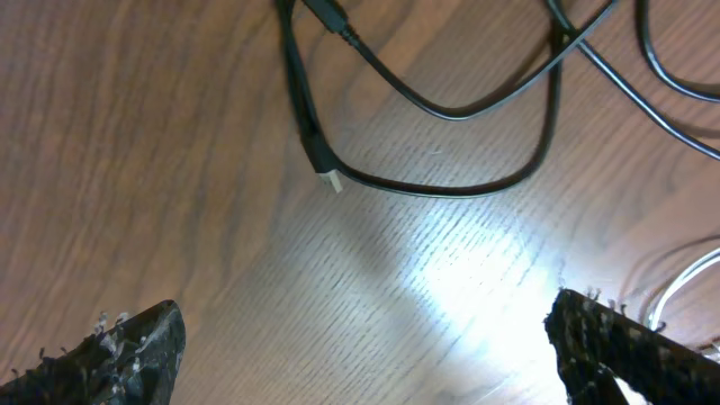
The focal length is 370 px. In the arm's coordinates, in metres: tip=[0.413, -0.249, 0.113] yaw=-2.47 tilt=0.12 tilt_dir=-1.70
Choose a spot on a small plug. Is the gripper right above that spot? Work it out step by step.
Small plug: at (323, 155)
Going straight down, the gripper lands at: (339, 190)
Gap right in the image ≈ -0.009 m
Gap up in the image ≈ 0.021 m
Image right, in the arm's axes = (cos(yaw), sin(yaw)) = (cos(-2.47), sin(-2.47)) = (-0.783, -0.622)
Image up, in the arm's axes = (-sin(yaw), cos(yaw)) = (0.622, -0.783)
Move = gap right × image right + gap up × image up = -0.009 × (-0.783, -0.622) + 0.021 × (0.622, -0.783) = (0.020, -0.011) m
Target = tip + move = (0.413, -0.249) + (0.020, -0.011) = (0.433, -0.260) m
Distance to move = √(0.020² + (-0.011)²) = 0.023 m
Lined up (within 0.02 m)? 0.023 ≥ 0.02, so no
